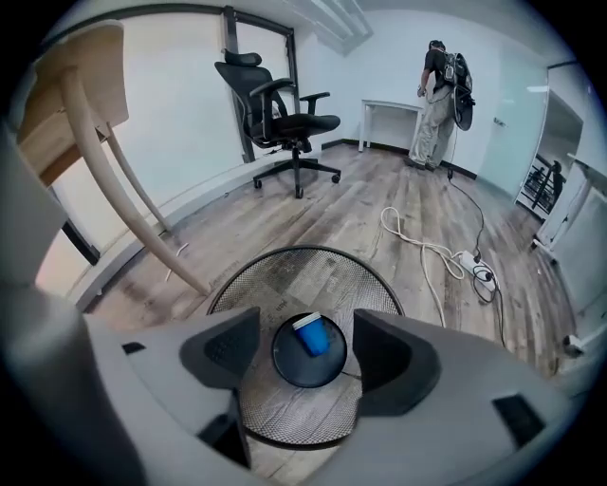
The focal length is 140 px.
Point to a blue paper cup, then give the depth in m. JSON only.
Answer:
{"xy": [312, 335], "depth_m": 0.292}

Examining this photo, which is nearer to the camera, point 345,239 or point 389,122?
point 345,239

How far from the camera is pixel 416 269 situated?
456 mm

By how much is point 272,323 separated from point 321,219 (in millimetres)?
504

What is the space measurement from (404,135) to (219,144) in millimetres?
2641

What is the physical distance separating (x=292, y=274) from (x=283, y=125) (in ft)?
2.444

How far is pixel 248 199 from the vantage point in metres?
0.915

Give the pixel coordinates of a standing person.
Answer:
[437, 96]

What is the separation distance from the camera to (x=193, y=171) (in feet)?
3.281

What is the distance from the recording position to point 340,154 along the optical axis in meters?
1.763

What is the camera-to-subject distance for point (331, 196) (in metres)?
0.875

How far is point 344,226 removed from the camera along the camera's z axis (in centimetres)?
65.7

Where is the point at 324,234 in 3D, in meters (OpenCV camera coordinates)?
(0.089, -0.009, 0.622)

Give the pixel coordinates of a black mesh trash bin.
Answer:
[284, 276]

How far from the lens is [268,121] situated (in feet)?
2.135

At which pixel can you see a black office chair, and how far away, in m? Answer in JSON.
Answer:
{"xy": [280, 103], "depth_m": 0.862}

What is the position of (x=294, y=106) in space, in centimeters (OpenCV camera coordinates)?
(-13.2, -173.9, 153.0)

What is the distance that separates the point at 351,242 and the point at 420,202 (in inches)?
27.14

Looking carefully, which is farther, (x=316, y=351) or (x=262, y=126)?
(x=262, y=126)

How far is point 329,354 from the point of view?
29.6cm

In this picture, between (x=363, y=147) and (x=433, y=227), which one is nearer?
(x=433, y=227)
